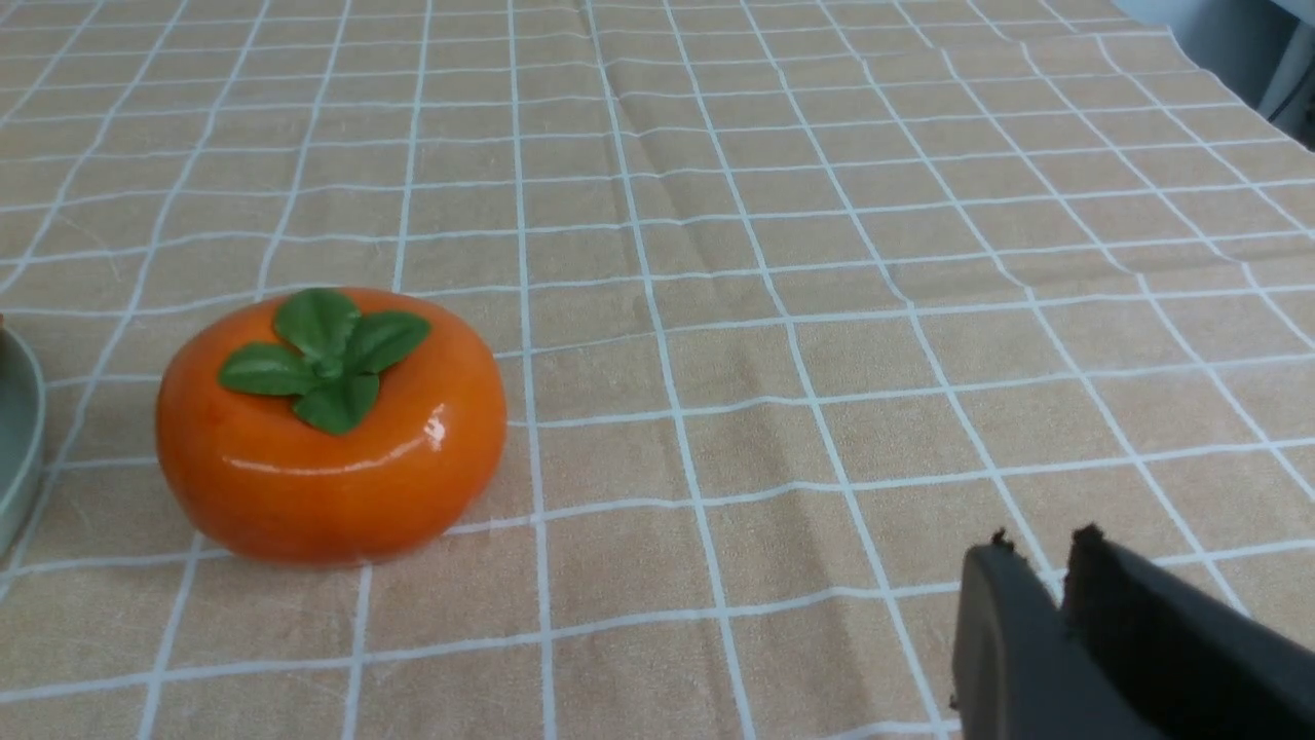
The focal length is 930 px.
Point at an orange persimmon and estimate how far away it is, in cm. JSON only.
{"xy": [326, 479], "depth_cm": 22.0}
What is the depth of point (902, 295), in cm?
35.6
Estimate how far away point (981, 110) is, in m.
0.47
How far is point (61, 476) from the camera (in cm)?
28.0
